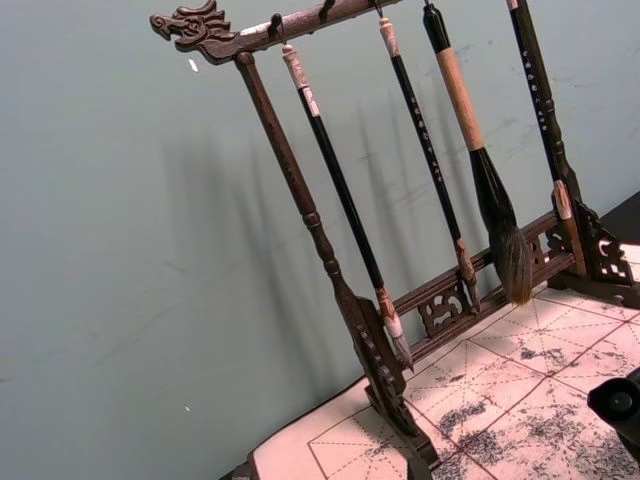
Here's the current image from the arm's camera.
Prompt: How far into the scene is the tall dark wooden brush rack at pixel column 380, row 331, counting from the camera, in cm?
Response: Approximately 27.3 centimeters

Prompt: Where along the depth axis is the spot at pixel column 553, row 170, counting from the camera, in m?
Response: Approximately 0.313 meters

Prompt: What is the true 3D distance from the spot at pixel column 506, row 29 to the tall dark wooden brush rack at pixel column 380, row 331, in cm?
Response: Approximately 36.2 centimeters

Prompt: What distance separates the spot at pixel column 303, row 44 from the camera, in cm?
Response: Approximately 35.6 centimeters

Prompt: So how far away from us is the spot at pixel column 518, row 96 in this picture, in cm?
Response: Approximately 43.9 centimeters

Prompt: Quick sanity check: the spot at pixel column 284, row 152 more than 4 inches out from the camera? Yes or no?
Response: Yes

